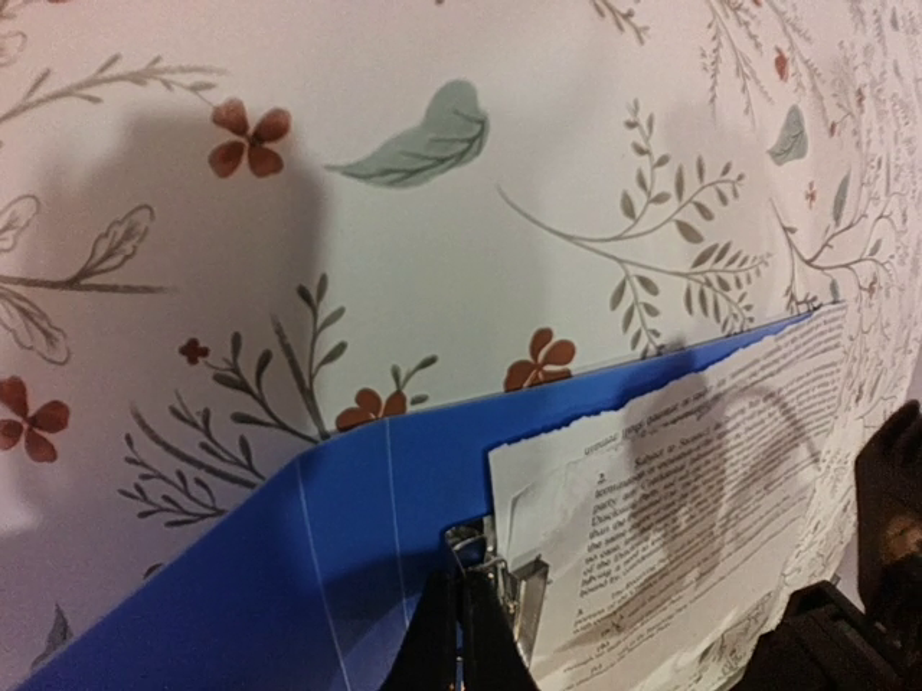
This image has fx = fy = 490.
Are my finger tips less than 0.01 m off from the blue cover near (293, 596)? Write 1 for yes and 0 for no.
0

